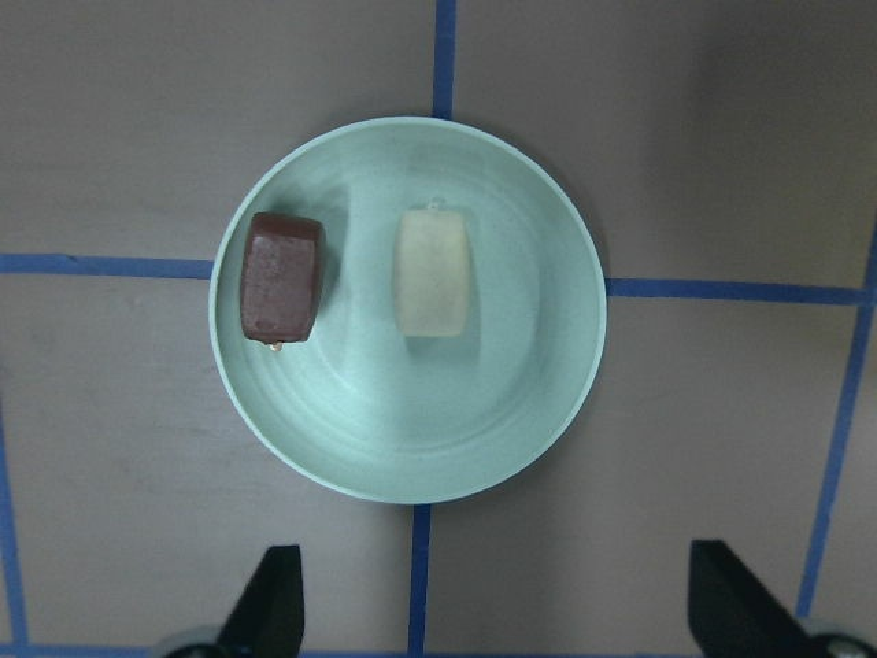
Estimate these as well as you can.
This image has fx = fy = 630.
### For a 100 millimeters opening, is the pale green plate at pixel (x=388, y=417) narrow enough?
No.

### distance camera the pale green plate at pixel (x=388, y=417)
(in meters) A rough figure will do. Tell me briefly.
In camera coordinates, the pale green plate at pixel (x=388, y=417) has a depth of 0.35 meters.

